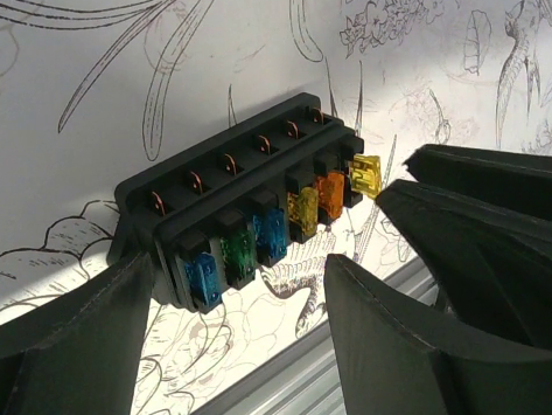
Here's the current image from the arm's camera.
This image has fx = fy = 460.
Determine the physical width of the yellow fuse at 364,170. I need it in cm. Approximately 1.1 centimetres.
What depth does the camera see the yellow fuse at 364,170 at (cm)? The yellow fuse at 364,170 sits about 17.6 centimetres away.
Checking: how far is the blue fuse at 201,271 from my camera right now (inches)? Depth: 5.5 inches.
